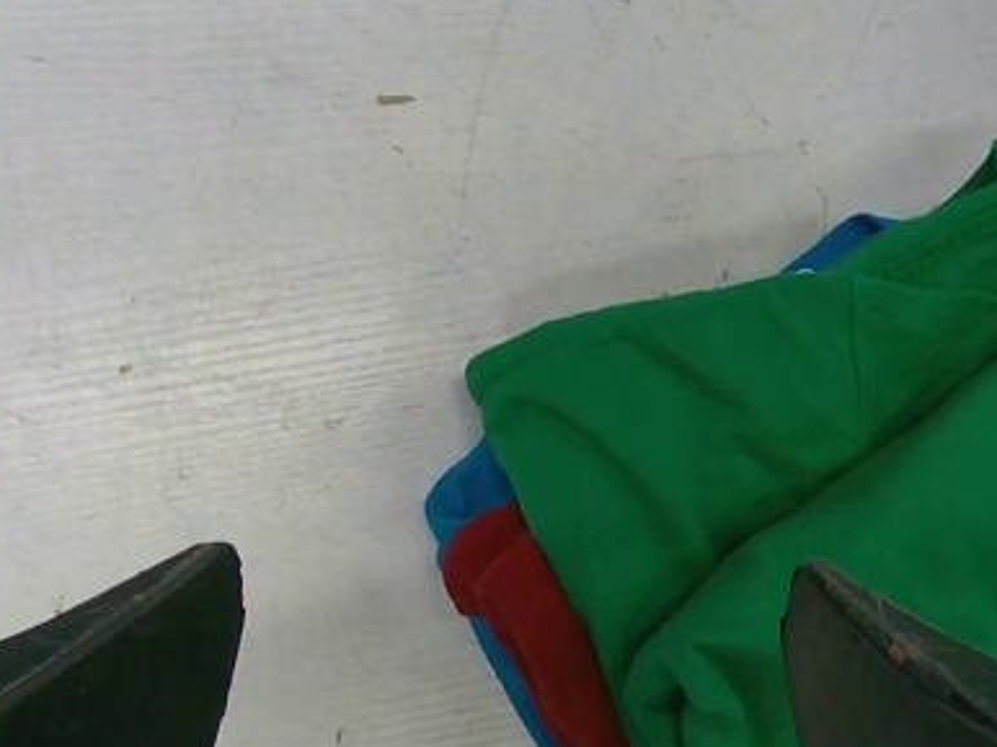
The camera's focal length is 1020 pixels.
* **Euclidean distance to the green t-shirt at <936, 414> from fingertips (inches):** 7.1
